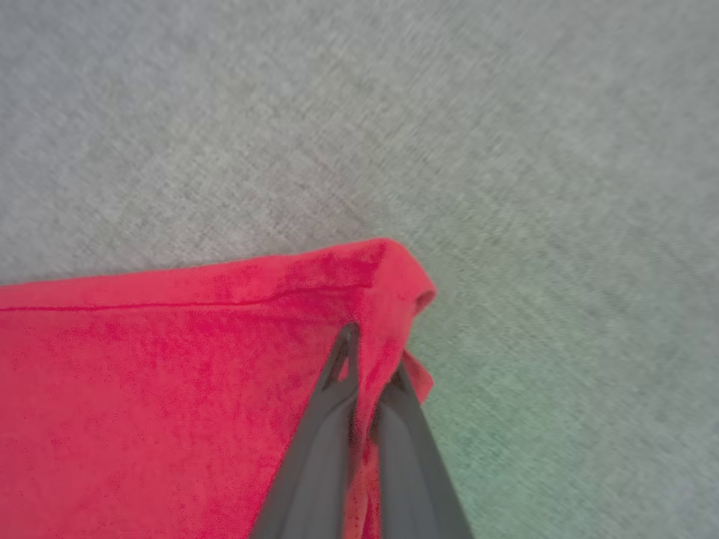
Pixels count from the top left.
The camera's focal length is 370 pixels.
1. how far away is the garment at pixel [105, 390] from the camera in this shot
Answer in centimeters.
10.8
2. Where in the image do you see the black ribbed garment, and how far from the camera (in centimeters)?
not found
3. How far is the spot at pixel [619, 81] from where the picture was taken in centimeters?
11.7
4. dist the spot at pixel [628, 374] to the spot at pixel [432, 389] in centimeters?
6.3
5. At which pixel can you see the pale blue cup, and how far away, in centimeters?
not in view
